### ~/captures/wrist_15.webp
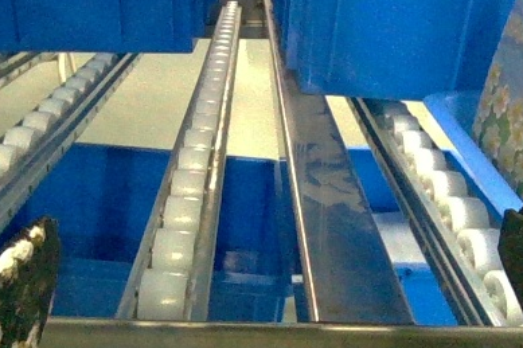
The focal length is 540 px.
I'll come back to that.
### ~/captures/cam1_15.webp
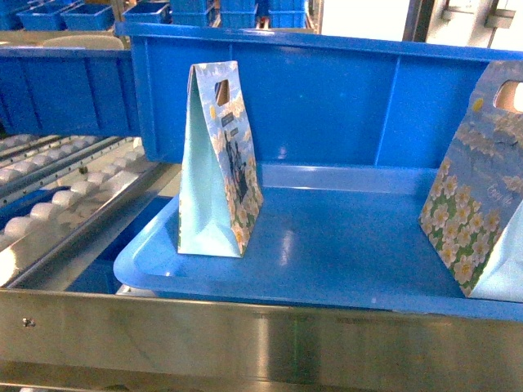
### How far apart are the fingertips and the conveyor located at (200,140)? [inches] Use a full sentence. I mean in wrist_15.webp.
The conveyor located at (200,140) sits 12.7 inches from the gripper's fingertips.

